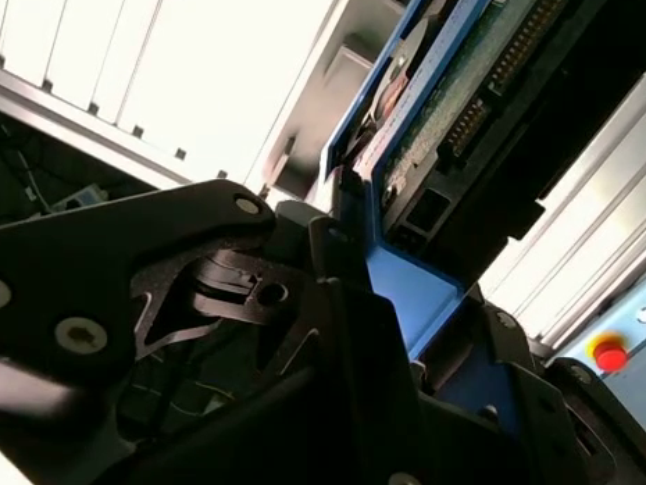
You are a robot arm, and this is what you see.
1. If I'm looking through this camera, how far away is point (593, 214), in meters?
0.49 m
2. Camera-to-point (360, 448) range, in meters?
0.07 m
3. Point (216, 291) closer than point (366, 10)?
Yes
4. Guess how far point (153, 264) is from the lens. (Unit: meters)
0.09 m
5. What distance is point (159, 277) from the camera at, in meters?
0.09 m
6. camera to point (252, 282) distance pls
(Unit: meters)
0.11 m
